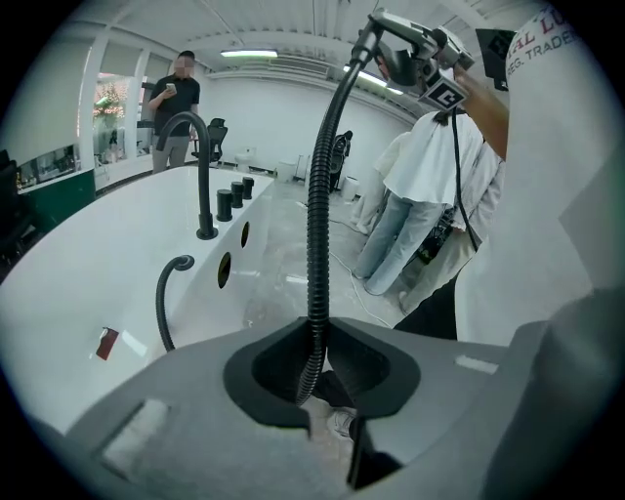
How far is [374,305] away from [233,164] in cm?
462.9

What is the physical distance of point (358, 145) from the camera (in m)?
3.310

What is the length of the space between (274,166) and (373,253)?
3.746 m

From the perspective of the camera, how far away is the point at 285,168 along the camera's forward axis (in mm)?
3185

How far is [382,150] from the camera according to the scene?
3.347 m

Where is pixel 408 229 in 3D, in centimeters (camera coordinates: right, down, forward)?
(61.8, -10.9, 85.5)

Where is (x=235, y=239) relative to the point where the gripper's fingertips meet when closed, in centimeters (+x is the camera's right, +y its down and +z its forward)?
(-25.4, -7.3, 32.6)

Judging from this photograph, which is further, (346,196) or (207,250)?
(346,196)

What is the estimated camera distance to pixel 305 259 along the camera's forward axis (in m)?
1.261

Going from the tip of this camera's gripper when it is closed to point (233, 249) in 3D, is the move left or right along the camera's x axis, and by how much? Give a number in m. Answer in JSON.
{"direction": "left", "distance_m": 0.259}

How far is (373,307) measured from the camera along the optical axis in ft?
3.285

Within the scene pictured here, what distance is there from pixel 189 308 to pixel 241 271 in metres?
0.358

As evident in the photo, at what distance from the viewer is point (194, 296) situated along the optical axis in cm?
23.0

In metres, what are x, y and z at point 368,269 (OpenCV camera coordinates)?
(0.444, 0.187, 1.131)

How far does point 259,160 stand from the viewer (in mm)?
3557

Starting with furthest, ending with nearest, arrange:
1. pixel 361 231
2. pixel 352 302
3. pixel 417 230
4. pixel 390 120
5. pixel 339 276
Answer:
pixel 390 120, pixel 361 231, pixel 339 276, pixel 352 302, pixel 417 230

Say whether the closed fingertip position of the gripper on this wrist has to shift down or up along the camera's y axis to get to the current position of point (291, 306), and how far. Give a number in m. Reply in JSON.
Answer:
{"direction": "down", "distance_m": 0.320}

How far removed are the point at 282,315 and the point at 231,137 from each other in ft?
14.863

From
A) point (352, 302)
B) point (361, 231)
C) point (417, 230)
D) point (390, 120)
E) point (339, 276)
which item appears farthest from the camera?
point (390, 120)

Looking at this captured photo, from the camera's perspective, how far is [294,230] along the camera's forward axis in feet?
5.258

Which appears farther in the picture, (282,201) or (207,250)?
(282,201)

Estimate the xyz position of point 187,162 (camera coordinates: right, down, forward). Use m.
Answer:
(-3.181, -2.102, 2.729)

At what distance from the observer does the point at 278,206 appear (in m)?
2.045

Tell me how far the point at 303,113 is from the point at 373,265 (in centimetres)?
390.0

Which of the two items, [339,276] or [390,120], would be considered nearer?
[339,276]

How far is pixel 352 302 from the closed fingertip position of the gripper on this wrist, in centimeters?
99.3

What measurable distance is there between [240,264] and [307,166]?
12.603 feet
